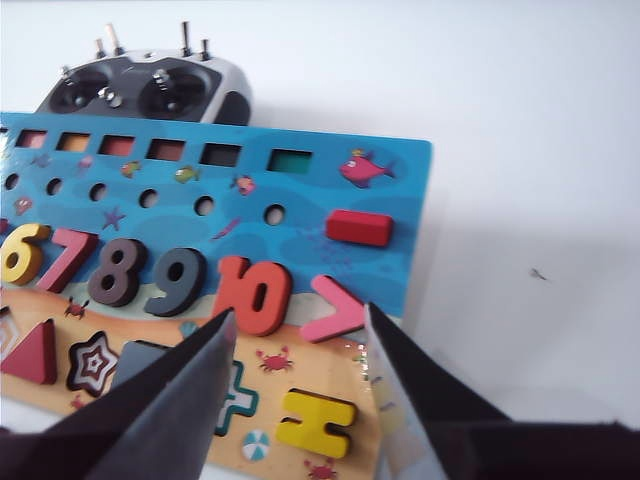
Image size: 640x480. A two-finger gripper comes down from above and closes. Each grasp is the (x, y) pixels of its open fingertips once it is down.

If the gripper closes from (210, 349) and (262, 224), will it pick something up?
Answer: Yes

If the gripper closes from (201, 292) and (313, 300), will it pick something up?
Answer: No

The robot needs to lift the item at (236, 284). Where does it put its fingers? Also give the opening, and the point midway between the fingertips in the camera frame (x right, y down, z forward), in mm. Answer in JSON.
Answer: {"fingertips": [[246, 364], [258, 236]], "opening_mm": 67, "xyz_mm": [-38, 30, 237]}

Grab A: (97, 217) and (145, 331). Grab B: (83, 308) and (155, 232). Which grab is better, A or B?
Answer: B

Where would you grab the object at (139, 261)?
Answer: [[114, 345], [126, 209]]

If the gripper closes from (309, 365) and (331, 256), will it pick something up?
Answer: Yes

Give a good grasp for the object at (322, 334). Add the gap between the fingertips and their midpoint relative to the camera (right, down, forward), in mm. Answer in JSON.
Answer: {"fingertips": [[310, 256], [364, 358]], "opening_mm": 58, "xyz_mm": [5, 32, 224]}

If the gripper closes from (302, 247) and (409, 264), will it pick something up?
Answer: No

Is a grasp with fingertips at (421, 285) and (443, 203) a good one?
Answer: No

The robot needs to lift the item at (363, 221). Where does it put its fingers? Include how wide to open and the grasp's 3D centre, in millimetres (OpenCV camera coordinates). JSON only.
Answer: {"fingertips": [[289, 225], [439, 231]], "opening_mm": 78, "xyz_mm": [18, -6, 232]}

